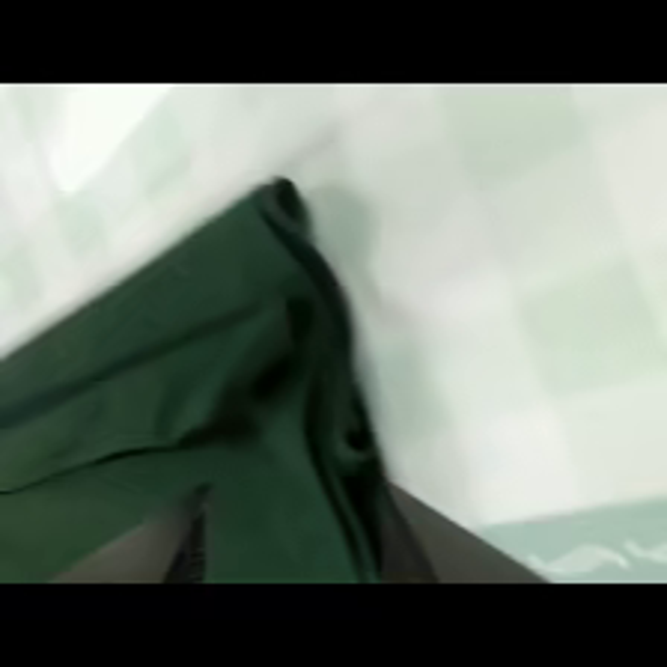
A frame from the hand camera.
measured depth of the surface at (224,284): 316 mm
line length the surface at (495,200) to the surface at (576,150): 30 mm
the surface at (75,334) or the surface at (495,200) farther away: The surface at (75,334)
